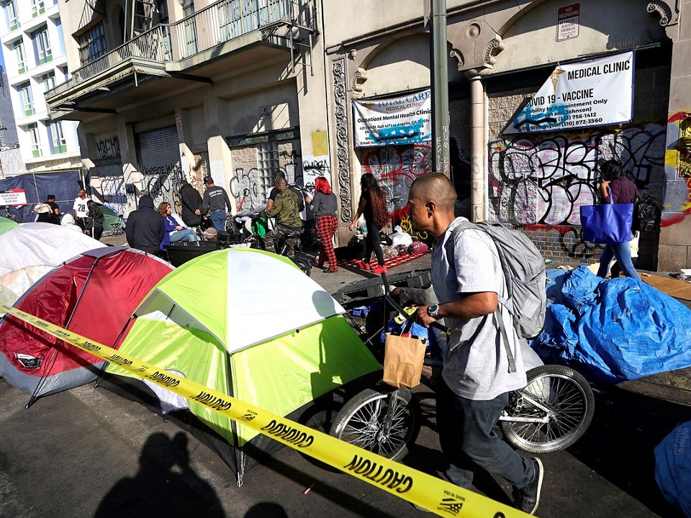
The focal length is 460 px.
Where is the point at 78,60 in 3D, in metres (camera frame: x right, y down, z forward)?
(-11.74, -8.75, 20.53)

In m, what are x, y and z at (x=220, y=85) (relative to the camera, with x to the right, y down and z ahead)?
(-3.73, -5.19, 13.84)

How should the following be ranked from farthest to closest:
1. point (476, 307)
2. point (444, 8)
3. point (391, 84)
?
point (391, 84) > point (444, 8) > point (476, 307)

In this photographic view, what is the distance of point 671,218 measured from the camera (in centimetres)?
691

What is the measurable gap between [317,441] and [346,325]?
5.28 feet

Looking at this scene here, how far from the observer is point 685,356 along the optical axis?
3.84 metres

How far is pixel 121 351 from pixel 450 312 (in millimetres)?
3518

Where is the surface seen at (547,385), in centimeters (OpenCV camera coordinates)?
(143, 89, 320)

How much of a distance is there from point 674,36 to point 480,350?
6.95m

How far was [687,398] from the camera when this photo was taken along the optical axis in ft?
12.3

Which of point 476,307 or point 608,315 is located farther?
point 608,315

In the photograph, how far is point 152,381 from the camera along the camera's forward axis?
10.5 ft

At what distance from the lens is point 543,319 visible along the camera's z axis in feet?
8.17

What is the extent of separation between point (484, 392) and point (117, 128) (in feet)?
69.3

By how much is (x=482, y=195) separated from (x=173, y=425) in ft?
23.5

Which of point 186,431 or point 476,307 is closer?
point 476,307

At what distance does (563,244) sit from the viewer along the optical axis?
8.30 m

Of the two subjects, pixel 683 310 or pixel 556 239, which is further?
pixel 556 239

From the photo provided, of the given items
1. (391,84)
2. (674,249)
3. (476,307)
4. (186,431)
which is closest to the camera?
(476,307)

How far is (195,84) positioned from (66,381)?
39.5 feet

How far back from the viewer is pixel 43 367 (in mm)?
4638

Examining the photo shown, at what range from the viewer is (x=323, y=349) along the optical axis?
3.71 metres

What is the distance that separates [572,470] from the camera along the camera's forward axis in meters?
3.00
